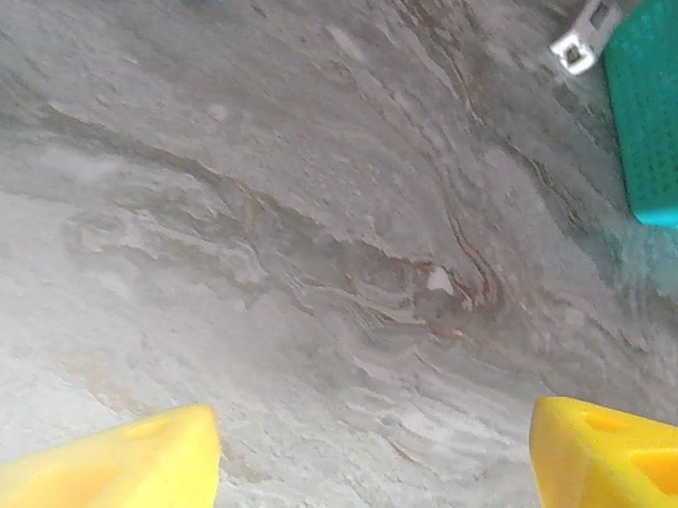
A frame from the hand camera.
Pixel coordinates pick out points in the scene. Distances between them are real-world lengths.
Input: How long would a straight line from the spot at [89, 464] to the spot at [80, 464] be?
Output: Somewhere around 1 millimeter.
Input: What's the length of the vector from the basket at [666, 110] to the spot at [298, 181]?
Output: Close to 325 millimeters.
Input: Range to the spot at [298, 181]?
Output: Maybe 324 millimeters.
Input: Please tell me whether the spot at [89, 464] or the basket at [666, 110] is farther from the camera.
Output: That's the basket at [666, 110].
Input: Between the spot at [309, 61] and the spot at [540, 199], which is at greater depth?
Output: It would be the spot at [540, 199].
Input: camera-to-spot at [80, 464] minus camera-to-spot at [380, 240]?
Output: Something like -268 millimeters.
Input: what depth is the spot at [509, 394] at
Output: Roughly 362 millimeters from the viewpoint.
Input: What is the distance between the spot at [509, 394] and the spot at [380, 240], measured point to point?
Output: It's about 141 millimeters.
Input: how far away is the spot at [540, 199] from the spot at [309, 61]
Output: Somewhere around 215 millimeters.
